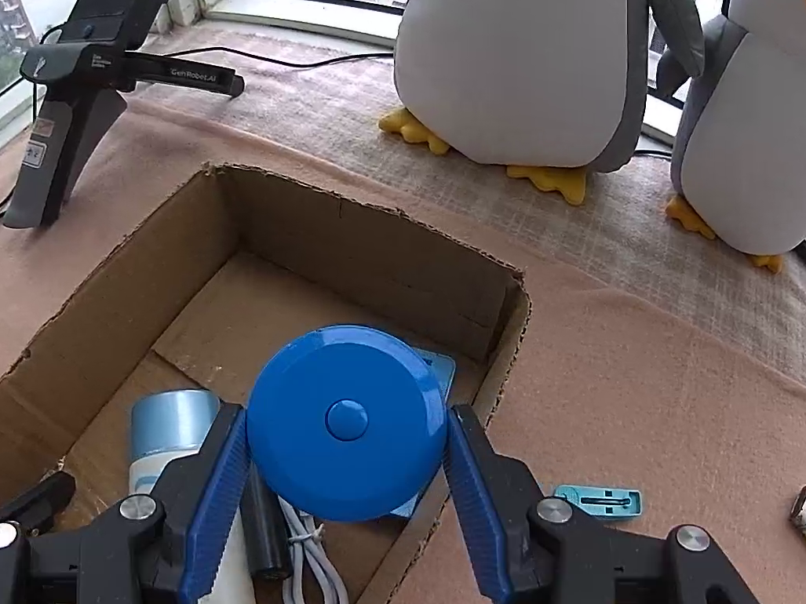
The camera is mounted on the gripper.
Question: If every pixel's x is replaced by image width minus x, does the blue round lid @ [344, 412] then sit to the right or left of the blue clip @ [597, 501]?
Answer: right

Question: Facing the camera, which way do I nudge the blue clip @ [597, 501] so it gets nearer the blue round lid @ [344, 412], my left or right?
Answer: right

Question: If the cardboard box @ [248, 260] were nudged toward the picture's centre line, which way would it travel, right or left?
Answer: right

